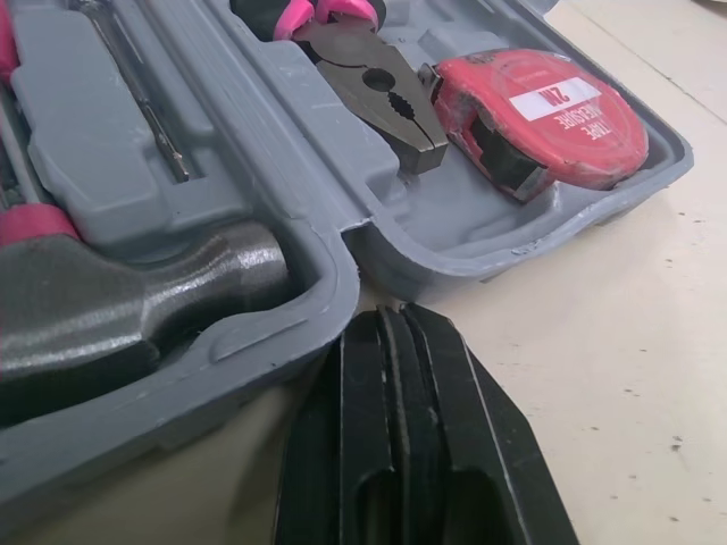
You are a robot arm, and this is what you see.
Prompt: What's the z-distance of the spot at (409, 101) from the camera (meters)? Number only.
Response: 0.116

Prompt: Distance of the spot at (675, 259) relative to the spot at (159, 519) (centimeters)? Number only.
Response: 15.3

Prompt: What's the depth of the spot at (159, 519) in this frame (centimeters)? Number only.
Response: 7.5

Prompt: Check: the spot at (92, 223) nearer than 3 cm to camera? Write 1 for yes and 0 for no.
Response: 0

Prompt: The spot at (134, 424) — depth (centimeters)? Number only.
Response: 5.8

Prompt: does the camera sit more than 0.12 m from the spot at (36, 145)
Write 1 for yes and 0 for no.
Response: 0

